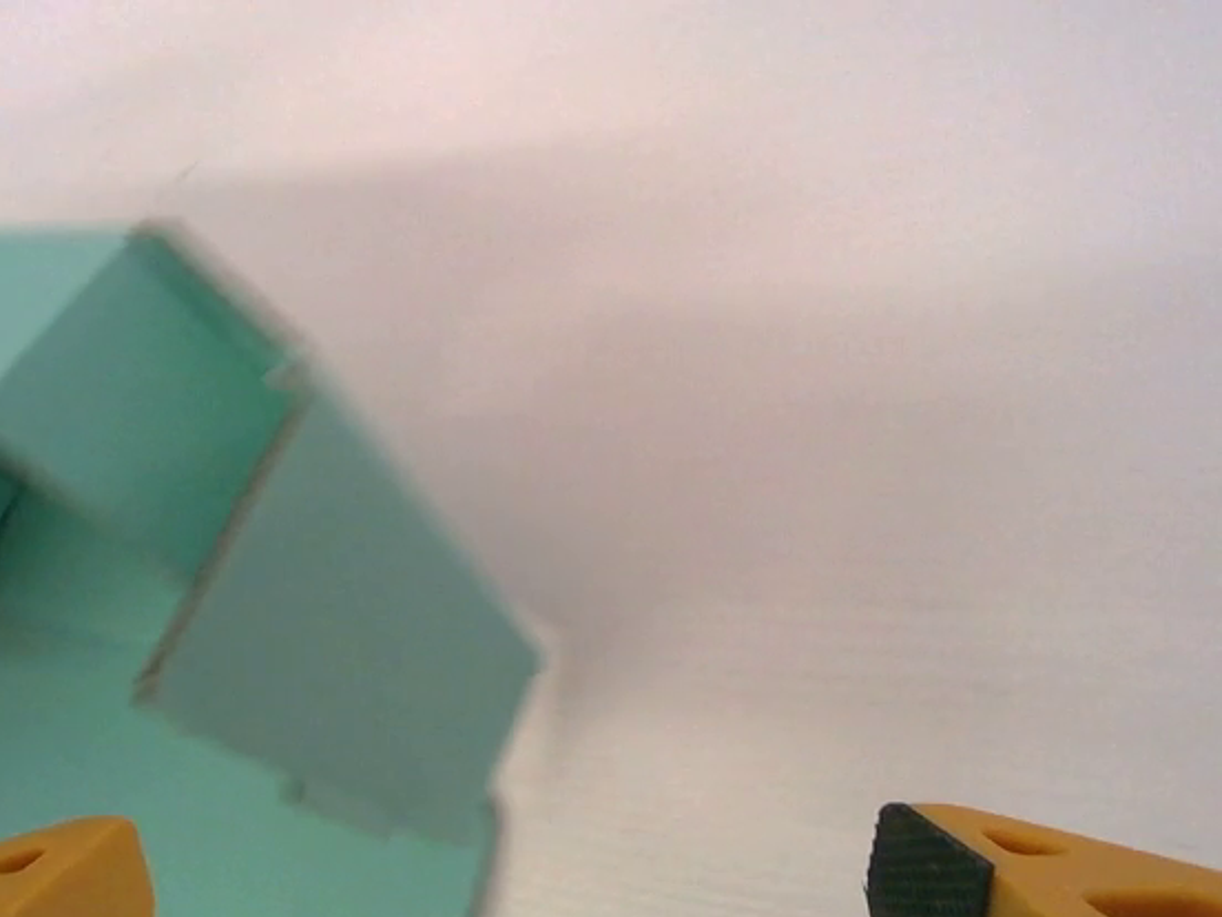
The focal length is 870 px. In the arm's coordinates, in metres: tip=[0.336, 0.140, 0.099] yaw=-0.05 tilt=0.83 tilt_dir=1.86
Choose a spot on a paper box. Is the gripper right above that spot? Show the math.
Paper box: pixel (339, 643)
Spot straight below the gripper: (672, 836)
Offset right in the picture: about -0.029 m
Offset up in the picture: about 0.027 m
Picture right, in the arm's axes = (cos(yaw), sin(yaw)) = (cos(-0.05), sin(-0.05)) = (0.999, -0.050)
Picture up, in the arm's axes = (-sin(yaw), cos(yaw)) = (0.050, 0.999)
Move = offset right * picture right + offset up * picture up = -0.029 * (0.999, -0.050) + 0.027 * (0.050, 0.999) = (-0.028, 0.028) m
New position = tip + move = (0.336, 0.140) + (-0.028, 0.028) = (0.308, 0.168) m
Length of the move = sqrt((-0.028)^2 + 0.028^2) = 0.040 m
Lined up (within 0.02 m)? 0.040 >= 0.02, so no
